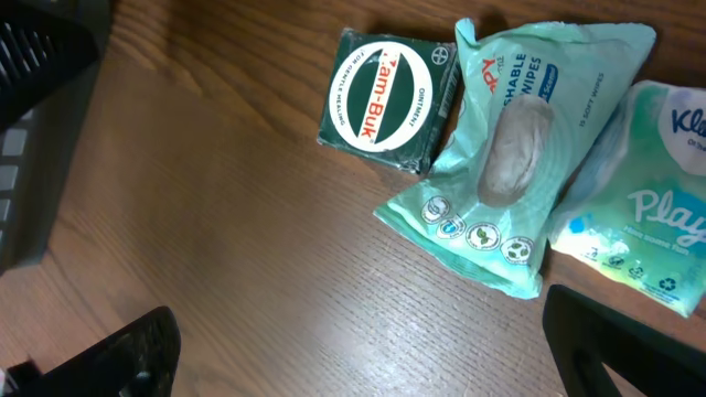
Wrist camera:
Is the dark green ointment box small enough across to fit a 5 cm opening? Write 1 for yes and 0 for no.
0
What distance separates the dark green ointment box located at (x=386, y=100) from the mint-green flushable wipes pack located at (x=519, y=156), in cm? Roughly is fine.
Approx. 7 cm
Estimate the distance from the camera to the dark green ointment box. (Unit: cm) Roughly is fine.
Approx. 18 cm
